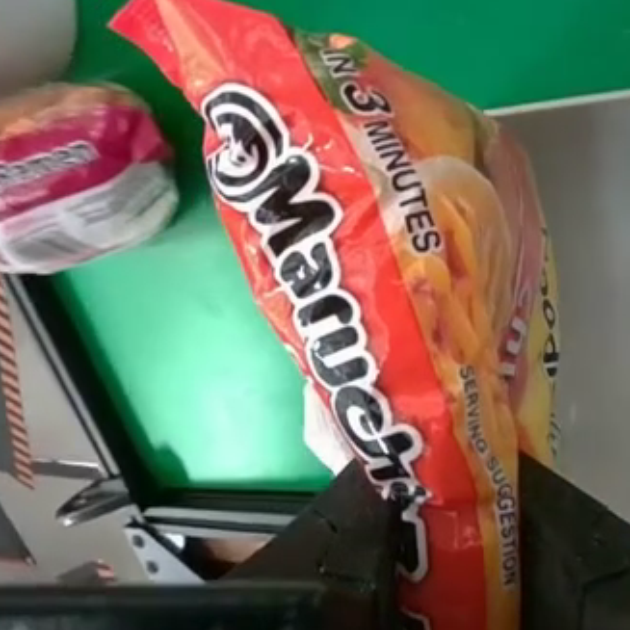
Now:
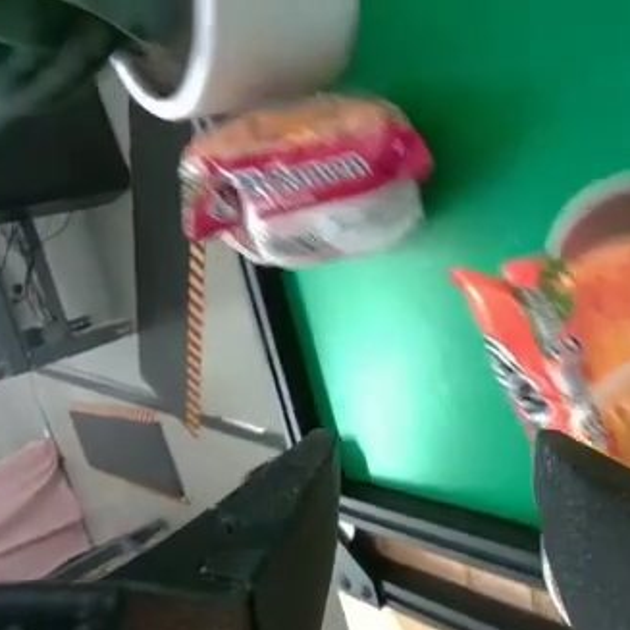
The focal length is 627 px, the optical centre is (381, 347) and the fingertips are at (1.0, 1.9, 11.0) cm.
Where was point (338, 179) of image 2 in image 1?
[67, 168]
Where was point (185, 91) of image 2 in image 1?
out of view
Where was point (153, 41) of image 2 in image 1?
out of view
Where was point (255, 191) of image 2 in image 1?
out of view
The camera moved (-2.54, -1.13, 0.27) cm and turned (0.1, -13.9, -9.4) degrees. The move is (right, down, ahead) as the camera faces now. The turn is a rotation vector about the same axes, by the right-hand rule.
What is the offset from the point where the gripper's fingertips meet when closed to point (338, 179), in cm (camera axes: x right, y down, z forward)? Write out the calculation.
Match in image 1: (67, 168)
Lens distortion: small
Corrected for the turn = (67, 168) rotated by (-0.1, 13.9, 9.4) degrees = (269, 150)
Shift in x = 269 - 338 = -69 px
Pixels from centre = 269 - 381 = -112 px
Depth = (focal length × move right - pixels from centre × move ahead) / shift = (627 × (-2.54) - (-112) × 0.27) / (-69) = (-1592.58 - (-30.24)) / (-69) = -1562.34 / (-69) = 22.6 cm
Right of the camera = (x - centre x) × depth / focal length = (338 - 381) × 22.6 / 627 = -1.5 cm
Down from the camera = (y - centre y) × depth / focal length = (179 - 347) × 22.6 / 627 = -6.1 cm
Offset = (right, down, depth) - fingertips = (-1.5, -6.1, 22.6) - (1.0, 1.9, 11.0) = (-2.5, -8.0, 11.6) cm
Would closing now pinch that exact spot? no
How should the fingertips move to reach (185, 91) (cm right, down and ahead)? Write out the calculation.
Match in image 1: out of view, so can't triangulate
Estimated depth ≈ 24.8 cm
Right of the camera = (x - centre x) × depth / focal length = (185 - 381) × 24.8 / 627 = -7.8 cm
Down from the camera = (y - centre y) × depth / focal length = (91 - 347) × 24.8 / 627 = -10.1 cm
Offset = (right, down, depth) - fingertips = (-7.8, -10.1, 24.8) - (1.0, 1.9, 11.0) = (-8.8, -12.0, 13.8) cm
Would closing now pinch that exact spot? no
